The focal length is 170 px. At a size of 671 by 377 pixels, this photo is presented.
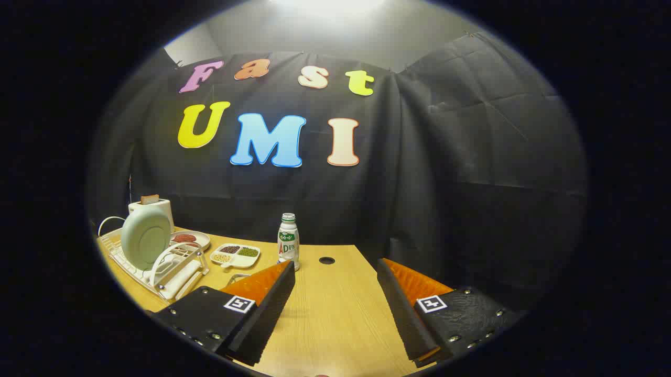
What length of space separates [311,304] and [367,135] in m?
0.943

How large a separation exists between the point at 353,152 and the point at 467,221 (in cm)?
68.7

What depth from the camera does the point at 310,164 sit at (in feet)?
2.776

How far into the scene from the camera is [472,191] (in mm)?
523

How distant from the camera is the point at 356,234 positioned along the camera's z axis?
0.911 m

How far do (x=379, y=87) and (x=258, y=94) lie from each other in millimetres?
784

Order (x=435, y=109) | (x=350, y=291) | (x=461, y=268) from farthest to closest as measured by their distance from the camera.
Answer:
1. (x=435, y=109)
2. (x=461, y=268)
3. (x=350, y=291)

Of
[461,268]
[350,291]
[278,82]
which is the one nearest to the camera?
[350,291]

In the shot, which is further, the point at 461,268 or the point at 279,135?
the point at 279,135

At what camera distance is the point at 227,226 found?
0.701 metres

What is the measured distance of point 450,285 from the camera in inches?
20.31

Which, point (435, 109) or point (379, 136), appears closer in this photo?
point (435, 109)

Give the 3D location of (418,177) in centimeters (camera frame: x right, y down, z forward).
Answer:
(39.2, -10.4, 79.7)

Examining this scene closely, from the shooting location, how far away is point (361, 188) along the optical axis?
2.992 feet

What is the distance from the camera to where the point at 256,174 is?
75.5 cm

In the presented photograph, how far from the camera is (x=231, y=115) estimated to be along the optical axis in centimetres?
68.5

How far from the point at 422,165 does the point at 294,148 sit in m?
0.649

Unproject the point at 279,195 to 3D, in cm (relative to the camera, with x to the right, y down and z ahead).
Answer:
(-29.4, 0.1, 79.8)

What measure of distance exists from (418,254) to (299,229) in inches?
23.78

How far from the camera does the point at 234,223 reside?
0.716 metres

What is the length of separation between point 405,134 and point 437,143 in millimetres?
251

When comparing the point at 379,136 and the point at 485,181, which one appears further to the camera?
the point at 379,136

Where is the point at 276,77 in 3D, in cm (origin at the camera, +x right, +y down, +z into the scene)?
(-38.7, -82.3, 74.5)
